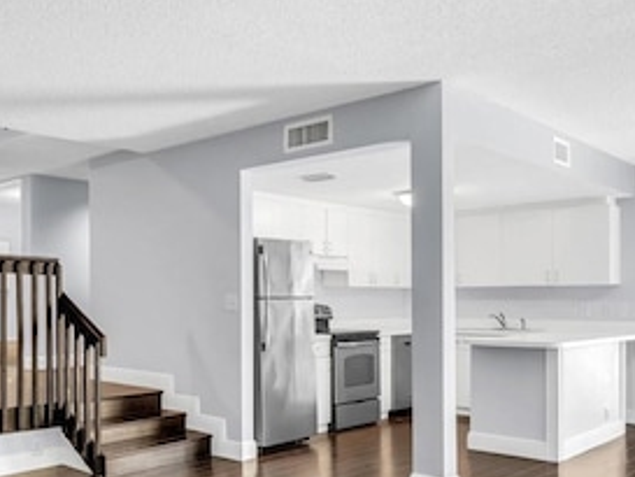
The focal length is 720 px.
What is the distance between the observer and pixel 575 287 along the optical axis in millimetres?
8304

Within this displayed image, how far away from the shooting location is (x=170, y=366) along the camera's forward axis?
607 centimetres

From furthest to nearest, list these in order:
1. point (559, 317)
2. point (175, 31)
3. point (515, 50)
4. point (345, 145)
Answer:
point (559, 317) > point (345, 145) > point (515, 50) > point (175, 31)

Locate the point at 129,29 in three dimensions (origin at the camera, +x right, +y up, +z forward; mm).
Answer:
(-924, 1012, 3451)

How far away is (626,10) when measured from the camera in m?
3.77

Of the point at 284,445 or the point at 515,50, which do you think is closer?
the point at 515,50

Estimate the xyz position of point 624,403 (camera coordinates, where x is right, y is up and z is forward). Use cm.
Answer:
(284, -162, 760)

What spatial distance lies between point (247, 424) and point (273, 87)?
267 cm

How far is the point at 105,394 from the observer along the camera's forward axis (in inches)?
223

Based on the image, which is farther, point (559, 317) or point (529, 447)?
point (559, 317)

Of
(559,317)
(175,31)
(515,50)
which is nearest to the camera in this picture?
(175,31)

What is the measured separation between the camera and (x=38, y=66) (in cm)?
386

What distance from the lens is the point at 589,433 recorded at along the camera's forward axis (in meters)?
6.51

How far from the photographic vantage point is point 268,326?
5996mm

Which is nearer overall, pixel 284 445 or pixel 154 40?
pixel 154 40

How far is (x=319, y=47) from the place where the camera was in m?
3.92

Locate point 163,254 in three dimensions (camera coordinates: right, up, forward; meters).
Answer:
(-1.36, -0.14, 6.17)

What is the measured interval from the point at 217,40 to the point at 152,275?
3.01 m

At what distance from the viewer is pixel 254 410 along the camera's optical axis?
5882mm

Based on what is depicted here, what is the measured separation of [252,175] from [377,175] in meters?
1.28

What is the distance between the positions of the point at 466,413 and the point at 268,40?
18.4ft

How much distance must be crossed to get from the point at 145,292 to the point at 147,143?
52.2 inches

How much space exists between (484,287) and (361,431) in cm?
244
